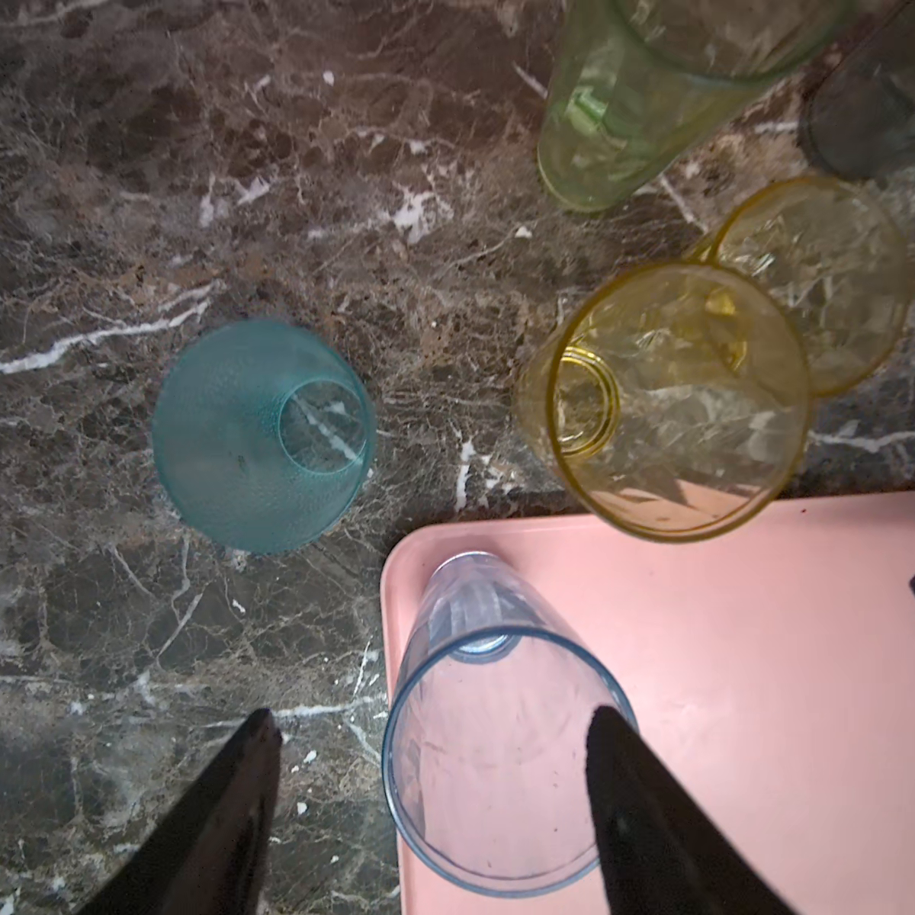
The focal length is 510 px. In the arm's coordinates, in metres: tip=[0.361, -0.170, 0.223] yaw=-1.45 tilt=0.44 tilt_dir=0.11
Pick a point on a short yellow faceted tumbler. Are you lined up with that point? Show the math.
Short yellow faceted tumbler: pixel (623, 427)
Spot straight below the gripper: (420, 531)
Offset right in the image ≈ 0.117 m
Offset up in the image ≈ 0.055 m
Image right, in the arm's axes = (cos(yaw), sin(yaw)) = (cos(-1.45), sin(-1.45)) = (0.121, -0.993)
Image up, in the arm's axes = (-sin(yaw), cos(yaw)) = (0.993, 0.121)
Move = offset right × image right + offset up × image up = 0.117 × (0.121, -0.993) + 0.055 × (0.993, 0.121) = (0.069, -0.110) m
Goal = tip + move = (0.361, -0.170) + (0.069, -0.110) = (0.430, -0.280) m
Distance to move = √(0.069² + (-0.110)²) = 0.130 m
Lined up (within 0.02 m)? 0.130 ≥ 0.02, so no
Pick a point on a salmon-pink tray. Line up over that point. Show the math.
Salmon-pink tray: pixel (771, 650)
Spot straight below the gripper: (420, 531)
Offset right in the image ≈ 0.208 m
Offset up in the image ≈ -0.069 m
Image right, in the arm's axes = (cos(yaw), sin(yaw)) = (cos(-1.45), sin(-1.45)) = (0.121, -0.993)
Image up, in the arm's axes = (-sin(yaw), cos(yaw)) = (0.993, 0.121)
Move = offset right × image right + offset up × image up = 0.208 × (0.121, -0.993) + (-0.069) × (0.993, 0.121) = (-0.043, -0.215) m
Goal = tip + move = (0.361, -0.170) + (-0.043, -0.215) = (0.318, -0.385) m
Distance to move = √((-0.043)² + (-0.215)²) = 0.219 m
Already lined up (within 0.02 m)? 0.219 ≥ 0.02, so no
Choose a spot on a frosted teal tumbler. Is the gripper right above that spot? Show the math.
Frosted teal tumbler: pixel (226, 395)
Spot straight below the gripper: (420, 531)
Offset right in the image ≈ -0.071 m
Offset up in the image ≈ 0.065 m
Image right, in the arm's axes = (cos(yaw), sin(yaw)) = (cos(-1.45), sin(-1.45)) = (0.121, -0.993)
Image up, in the arm's axes = (-sin(yaw), cos(yaw)) = (0.993, 0.121)
Move = offset right × image right + offset up × image up = -0.071 × (0.121, -0.993) + 0.065 × (0.993, 0.121) = (0.056, 0.078) m
Goal = tip + move = (0.361, -0.170) + (0.056, 0.078) = (0.417, -0.092) m
Distance to move = √(0.056² + 0.078²) = 0.096 m
Lined up (within 0.02 m)? 0.096 ≥ 0.02, so no
